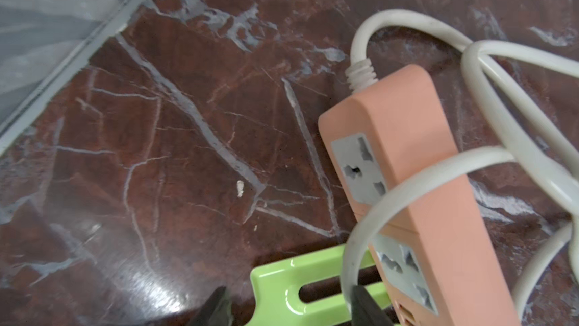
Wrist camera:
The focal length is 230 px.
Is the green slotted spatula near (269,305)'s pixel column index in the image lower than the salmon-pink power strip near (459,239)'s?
yes
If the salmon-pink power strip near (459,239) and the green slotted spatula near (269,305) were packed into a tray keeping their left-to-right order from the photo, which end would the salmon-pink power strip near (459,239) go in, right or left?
right
